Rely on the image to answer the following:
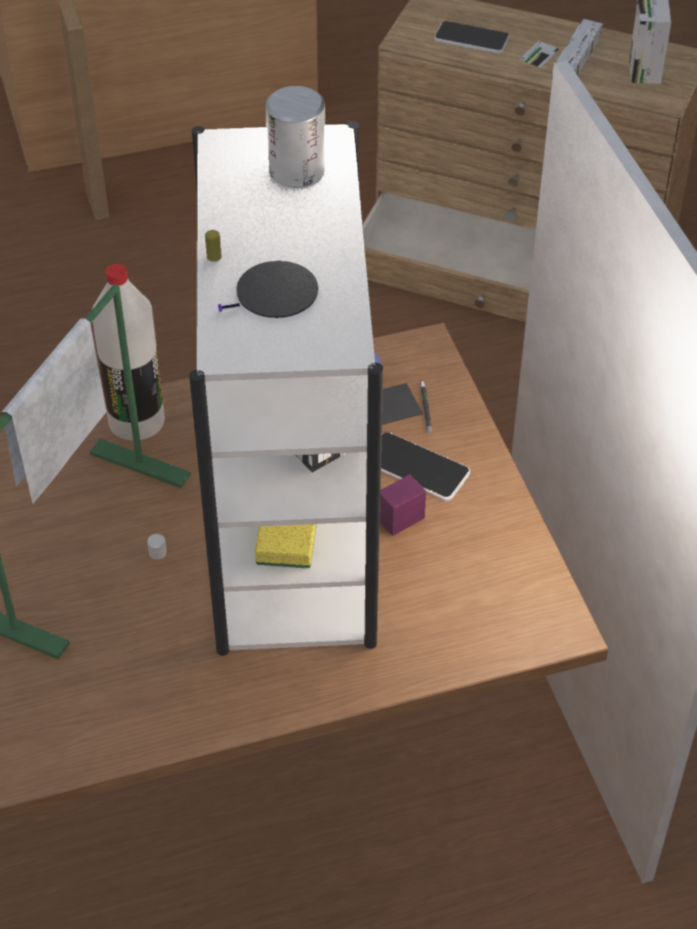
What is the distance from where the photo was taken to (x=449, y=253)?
402.2 centimetres

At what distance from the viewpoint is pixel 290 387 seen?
2.110 metres

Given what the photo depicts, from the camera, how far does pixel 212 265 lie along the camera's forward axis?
206.4cm

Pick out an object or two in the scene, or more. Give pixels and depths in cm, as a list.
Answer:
- pen (426,408): 264.3 cm
- can (296,136): 209.8 cm

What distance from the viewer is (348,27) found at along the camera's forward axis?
466.5 cm

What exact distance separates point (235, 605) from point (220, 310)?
53.9cm

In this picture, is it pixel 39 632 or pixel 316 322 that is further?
pixel 39 632

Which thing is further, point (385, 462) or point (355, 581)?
point (385, 462)

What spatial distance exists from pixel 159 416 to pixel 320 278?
632 mm

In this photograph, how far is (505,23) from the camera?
380.5 centimetres

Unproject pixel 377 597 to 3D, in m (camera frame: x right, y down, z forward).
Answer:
(0.038, 0.179, 2.263)

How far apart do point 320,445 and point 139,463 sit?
1.936 feet

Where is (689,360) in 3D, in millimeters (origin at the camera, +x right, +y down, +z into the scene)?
(455, -139, 2242)

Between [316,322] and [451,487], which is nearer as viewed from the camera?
[316,322]

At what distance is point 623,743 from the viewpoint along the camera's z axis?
2.859m

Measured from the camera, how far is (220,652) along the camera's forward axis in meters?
2.333

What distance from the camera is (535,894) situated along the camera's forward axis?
9.570ft

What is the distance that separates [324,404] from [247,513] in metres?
0.178
